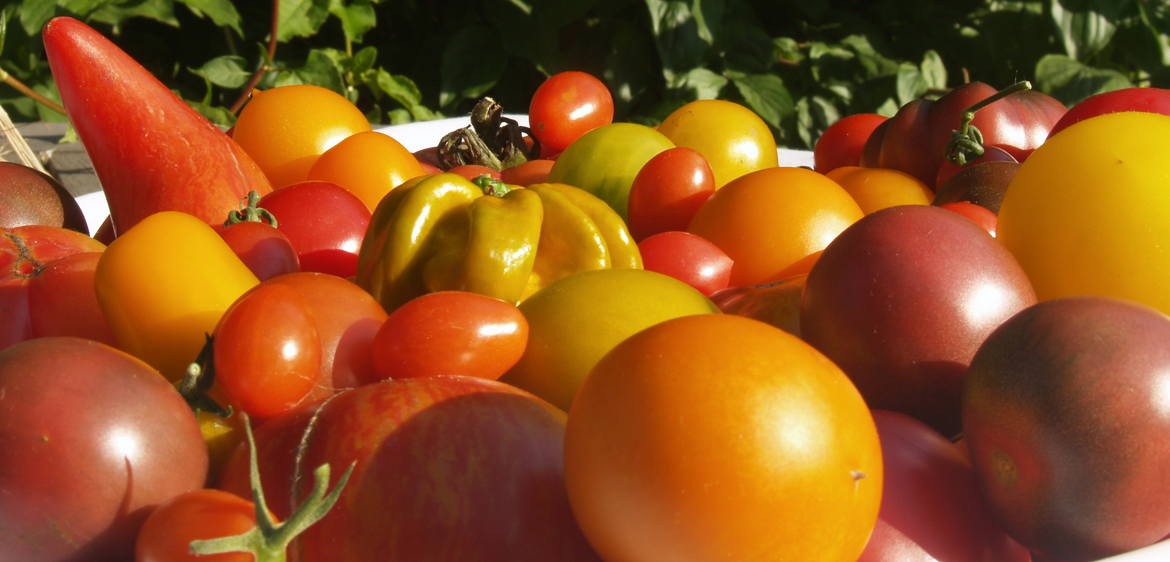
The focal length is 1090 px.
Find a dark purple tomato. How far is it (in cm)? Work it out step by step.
Pixel: (910, 306)
Edge pixels: (847, 373), (983, 231)
Size in pixels = √((983 - 847)² + (373 - 231)²) = 197 px
Physical size ≈ 4.5 cm
Distance from the camera = focal length × physical size / size in pixels = 1090 × 4.5 / 197 = 24.9 cm
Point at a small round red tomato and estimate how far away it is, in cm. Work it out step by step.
Pixel: (450, 337)
Edge pixels: (373, 344), (527, 329)
Size in pixels = √((527 - 373)² + (344 - 329)²) = 155 px
Physical size ≈ 3.4 cm
Distance from the camera = focal length × physical size / size in pixels = 1090 × 3.4 / 155 = 23.9 cm
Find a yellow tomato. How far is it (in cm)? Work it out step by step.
Pixel: (591, 323)
Edge pixels: (500, 377), (675, 279)
Size in pixels = √((675 - 500)² + (377 - 279)²) = 201 px
Physical size ≈ 5.0 cm
Distance from the camera = focal length × physical size / size in pixels = 1090 × 5.0 / 201 = 27.1 cm
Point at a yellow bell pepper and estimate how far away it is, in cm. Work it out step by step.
Pixel: (487, 239)
Edge pixels: (363, 246), (627, 232)
Size in pixels = √((627 - 363)² + (246 - 232)²) = 264 px
Physical size ≈ 7.1 cm
Distance from the camera = focal length × physical size / size in pixels = 1090 × 7.1 / 264 = 29.3 cm
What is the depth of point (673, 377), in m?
0.20
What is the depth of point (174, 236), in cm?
26.0
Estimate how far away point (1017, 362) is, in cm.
21.8
